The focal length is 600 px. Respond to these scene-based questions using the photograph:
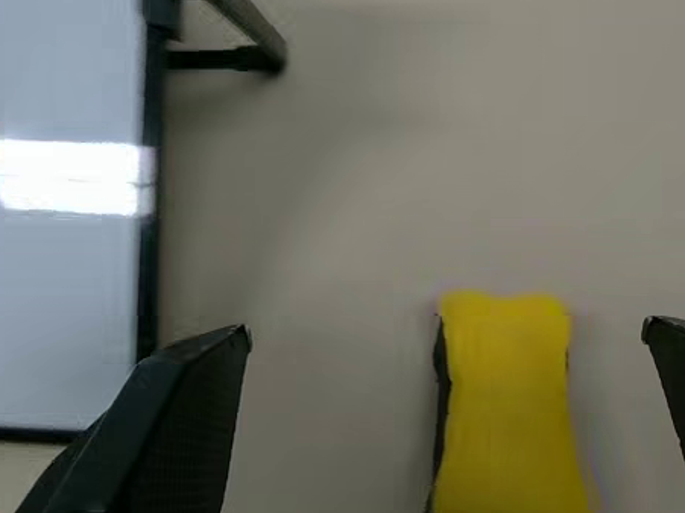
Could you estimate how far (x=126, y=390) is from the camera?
7.3 centimetres

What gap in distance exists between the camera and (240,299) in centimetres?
18.1

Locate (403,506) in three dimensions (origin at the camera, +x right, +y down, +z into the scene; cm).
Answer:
(1.6, 6.5, 15.1)

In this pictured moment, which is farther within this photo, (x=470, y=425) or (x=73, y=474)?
(x=470, y=425)

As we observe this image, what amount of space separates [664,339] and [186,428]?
2.95 inches

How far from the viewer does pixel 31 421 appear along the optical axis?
0.538 feet

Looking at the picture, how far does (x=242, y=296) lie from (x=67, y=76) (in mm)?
75

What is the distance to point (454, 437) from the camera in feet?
0.469

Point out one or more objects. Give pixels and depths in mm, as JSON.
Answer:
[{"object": "eraser", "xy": [503, 430], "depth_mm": 143}]

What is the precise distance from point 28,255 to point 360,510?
4.35 inches

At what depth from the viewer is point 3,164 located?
0.165 meters

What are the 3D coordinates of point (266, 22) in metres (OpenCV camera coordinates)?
(-0.022, -0.070, 0.185)

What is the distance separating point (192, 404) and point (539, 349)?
105mm

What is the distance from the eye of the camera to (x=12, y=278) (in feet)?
0.541

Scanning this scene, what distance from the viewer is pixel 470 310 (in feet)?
0.531

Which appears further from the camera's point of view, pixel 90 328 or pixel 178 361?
pixel 90 328

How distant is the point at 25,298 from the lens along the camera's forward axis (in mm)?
165

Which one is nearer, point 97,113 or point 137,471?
point 137,471
